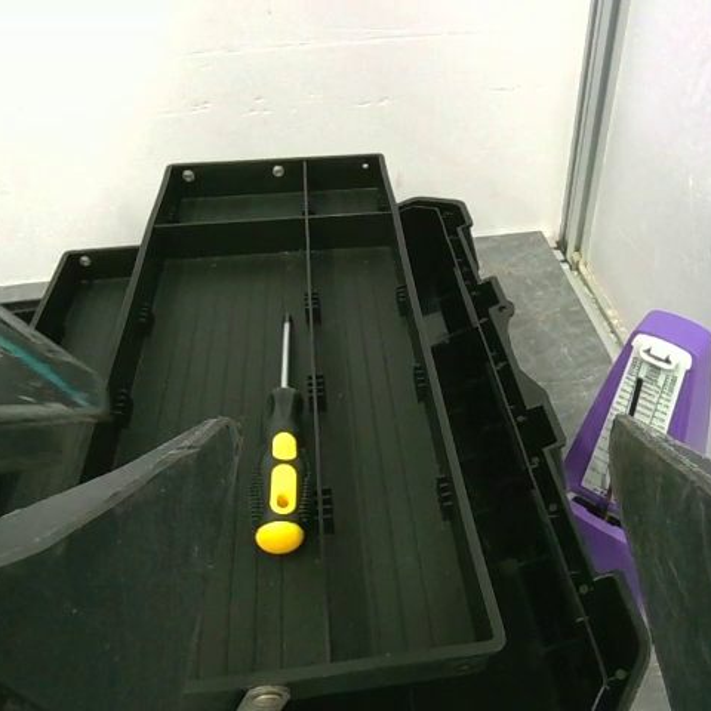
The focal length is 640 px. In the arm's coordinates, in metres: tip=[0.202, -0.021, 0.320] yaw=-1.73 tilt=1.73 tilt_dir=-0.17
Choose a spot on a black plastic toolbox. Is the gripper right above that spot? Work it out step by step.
Black plastic toolbox: at (566, 665)
Where the gripper would land: (434, 654)
Gap right in the picture ≈ 0.058 m
Gap up in the picture ≈ 0.023 m
Picture right, in the arm's axes = (cos(yaw), sin(yaw)) = (cos(-1.73), sin(-1.73)) = (-0.159, -0.987)
Picture up, in the arm's axes = (-sin(yaw), cos(yaw)) = (0.987, -0.159)
Move = gap right × picture right + gap up × picture up = 0.058 × (-0.159, -0.987) + 0.023 × (0.987, -0.159) = (0.013, -0.061) m
Goal = tip + move = (0.202, -0.021) + (0.013, -0.061) = (0.215, -0.082) m
Length of the move = √(0.013² + (-0.061)²) = 0.062 m
Lined up (within 0.02 m)? 0.062 ≥ 0.02, so no
